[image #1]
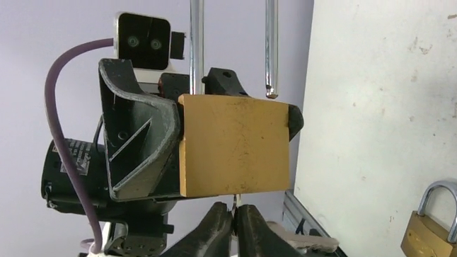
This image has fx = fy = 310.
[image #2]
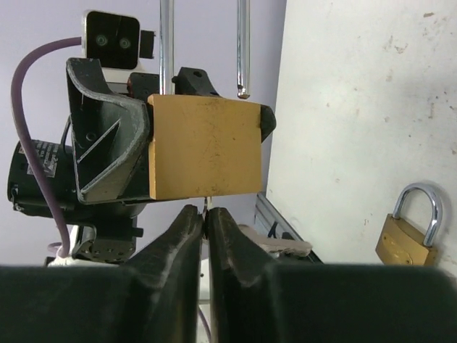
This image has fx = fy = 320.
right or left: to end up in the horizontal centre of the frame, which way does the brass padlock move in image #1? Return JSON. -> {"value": "left"}
